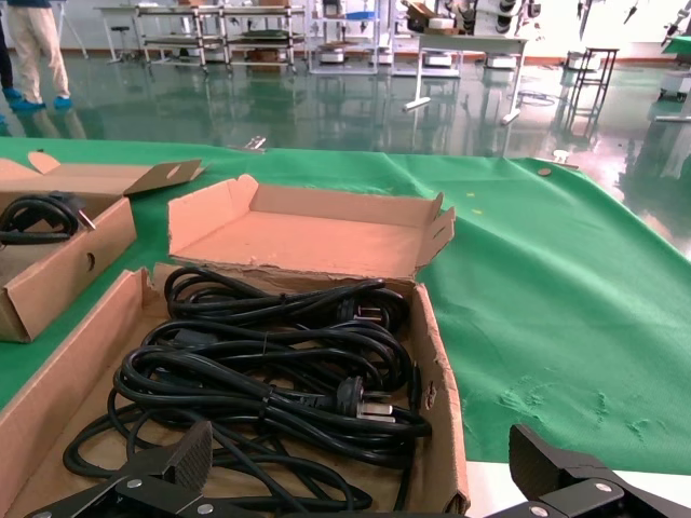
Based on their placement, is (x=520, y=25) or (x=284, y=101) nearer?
(x=520, y=25)

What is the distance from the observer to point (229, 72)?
4.045m

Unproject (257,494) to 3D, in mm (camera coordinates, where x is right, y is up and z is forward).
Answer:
(-50, -129, 232)

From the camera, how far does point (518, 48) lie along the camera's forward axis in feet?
9.296

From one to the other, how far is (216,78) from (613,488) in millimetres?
4384

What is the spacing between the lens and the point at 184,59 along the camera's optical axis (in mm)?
4177

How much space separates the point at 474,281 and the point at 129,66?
191.69 inches

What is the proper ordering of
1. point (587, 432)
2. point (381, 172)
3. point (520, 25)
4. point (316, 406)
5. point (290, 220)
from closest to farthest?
1. point (316, 406)
2. point (587, 432)
3. point (290, 220)
4. point (381, 172)
5. point (520, 25)

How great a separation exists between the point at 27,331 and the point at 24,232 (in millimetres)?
91

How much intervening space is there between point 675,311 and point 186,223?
0.466 m

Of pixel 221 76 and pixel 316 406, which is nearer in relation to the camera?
pixel 316 406

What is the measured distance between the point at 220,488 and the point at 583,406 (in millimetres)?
243

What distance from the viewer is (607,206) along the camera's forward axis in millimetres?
554

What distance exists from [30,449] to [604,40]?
14.832 feet

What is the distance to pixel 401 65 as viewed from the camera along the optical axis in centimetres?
422.9

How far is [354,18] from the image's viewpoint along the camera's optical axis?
12.140 ft

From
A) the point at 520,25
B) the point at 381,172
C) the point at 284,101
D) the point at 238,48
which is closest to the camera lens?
the point at 381,172

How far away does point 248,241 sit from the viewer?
1.452 feet

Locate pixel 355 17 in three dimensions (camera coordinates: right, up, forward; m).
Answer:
(0.071, 2.139, 3.696)

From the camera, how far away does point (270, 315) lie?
326 mm

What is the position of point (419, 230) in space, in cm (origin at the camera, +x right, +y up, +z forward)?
(8.2, 3.5, 48.5)

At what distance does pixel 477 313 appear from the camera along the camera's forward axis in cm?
37.2

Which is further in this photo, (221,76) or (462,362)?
(221,76)
